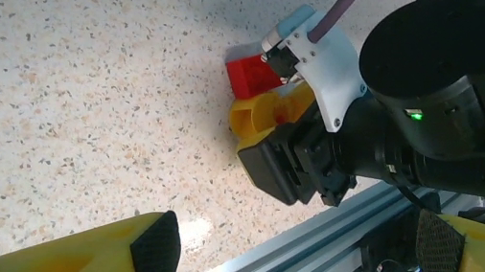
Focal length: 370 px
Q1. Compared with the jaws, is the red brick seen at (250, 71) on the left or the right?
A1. left

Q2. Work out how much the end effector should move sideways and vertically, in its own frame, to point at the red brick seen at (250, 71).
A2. left by 0.041 m, then down by 0.050 m

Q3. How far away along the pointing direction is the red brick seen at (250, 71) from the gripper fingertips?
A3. about 0.216 m

